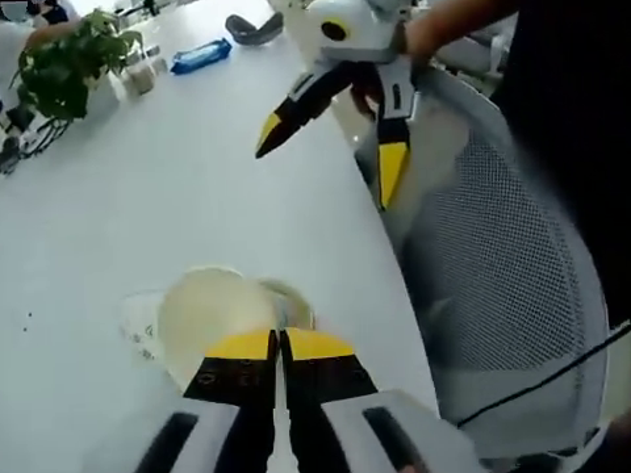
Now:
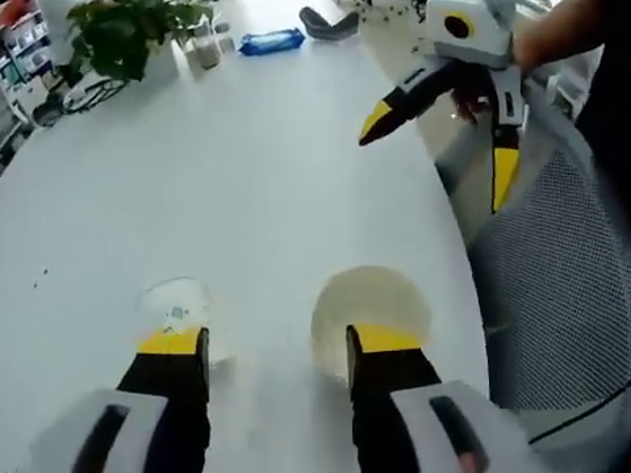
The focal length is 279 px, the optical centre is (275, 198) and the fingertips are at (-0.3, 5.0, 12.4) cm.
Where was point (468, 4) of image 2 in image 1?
[344, 6]
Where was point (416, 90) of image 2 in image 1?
[305, 96]
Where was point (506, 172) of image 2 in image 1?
[394, 166]
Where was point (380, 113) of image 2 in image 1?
[272, 125]
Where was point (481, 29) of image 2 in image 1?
[359, 28]
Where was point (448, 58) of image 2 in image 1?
[336, 60]
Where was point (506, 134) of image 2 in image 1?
[393, 128]
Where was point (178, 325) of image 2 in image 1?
[151, 347]
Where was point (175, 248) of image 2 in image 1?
[134, 276]
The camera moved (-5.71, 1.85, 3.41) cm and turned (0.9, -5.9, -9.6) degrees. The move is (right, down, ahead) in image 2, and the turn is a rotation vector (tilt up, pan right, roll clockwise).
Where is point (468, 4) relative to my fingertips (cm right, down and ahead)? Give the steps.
In image 1: (344, 6)
Lens distortion: too large to triangulate
Depth ≈ 13.9 cm
Right of the camera ≈ 15.3 cm
Down from the camera ≈ -15.4 cm
Offset = (right, down, depth) − fingertips = (15.3, -15.4, 13.9) − (-0.3, 5.0, 12.4) = (15.6, -20.4, 1.5) cm
Between the fingers? no
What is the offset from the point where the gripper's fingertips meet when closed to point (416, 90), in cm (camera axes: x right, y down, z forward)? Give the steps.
In image 1: (305, 96)
Lens distortion: too large to triangulate
Depth ≈ 22.7 cm
Right of the camera ≈ 13.4 cm
Down from the camera ≈ -10.3 cm
Offset = (right, down, depth) − fingertips = (13.4, -10.3, 22.7) − (-0.3, 5.0, 12.4) = (13.7, -15.3, 10.3) cm
Between the fingers? no
